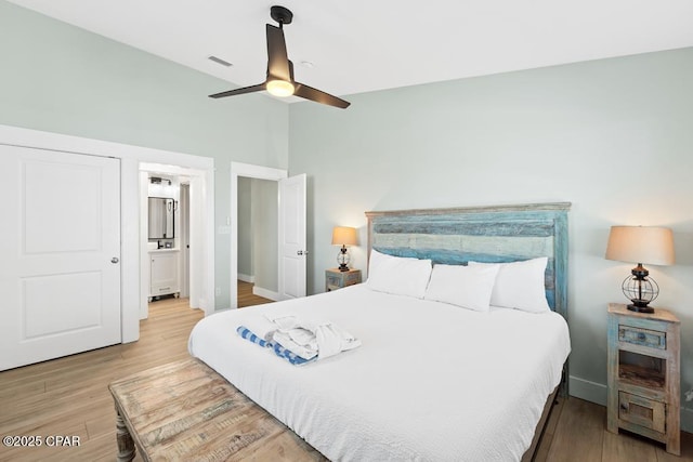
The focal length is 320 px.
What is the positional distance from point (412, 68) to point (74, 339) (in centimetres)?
428

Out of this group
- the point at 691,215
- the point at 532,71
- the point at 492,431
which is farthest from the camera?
the point at 532,71

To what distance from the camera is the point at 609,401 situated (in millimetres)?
2166

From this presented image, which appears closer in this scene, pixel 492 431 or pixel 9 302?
pixel 492 431

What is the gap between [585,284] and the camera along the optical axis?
99.9 inches

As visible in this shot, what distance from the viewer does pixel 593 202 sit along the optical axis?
8.18ft

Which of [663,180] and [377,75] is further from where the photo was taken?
[377,75]

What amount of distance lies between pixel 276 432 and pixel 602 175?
9.32 ft

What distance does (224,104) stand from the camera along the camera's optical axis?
429cm

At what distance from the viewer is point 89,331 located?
3271 millimetres

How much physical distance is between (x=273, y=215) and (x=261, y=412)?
4432 millimetres

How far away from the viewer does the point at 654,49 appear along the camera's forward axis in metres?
2.27

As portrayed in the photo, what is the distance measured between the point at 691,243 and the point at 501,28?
1988 mm

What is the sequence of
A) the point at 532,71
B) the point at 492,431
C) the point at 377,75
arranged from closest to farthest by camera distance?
the point at 492,431 → the point at 532,71 → the point at 377,75

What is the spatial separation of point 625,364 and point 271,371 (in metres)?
2.58

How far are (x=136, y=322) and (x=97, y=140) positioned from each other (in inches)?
78.7

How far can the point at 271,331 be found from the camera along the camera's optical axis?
1.77 metres

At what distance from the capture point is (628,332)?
2.12 m

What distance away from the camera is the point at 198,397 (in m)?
1.63

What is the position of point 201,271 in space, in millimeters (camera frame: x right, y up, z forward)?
(-2217, -614, 4883)

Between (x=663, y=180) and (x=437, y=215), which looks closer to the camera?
(x=663, y=180)

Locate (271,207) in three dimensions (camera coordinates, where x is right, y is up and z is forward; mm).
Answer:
(-1357, 430, 5742)

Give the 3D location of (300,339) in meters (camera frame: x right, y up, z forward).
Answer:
(-0.24, -0.57, 1.67)
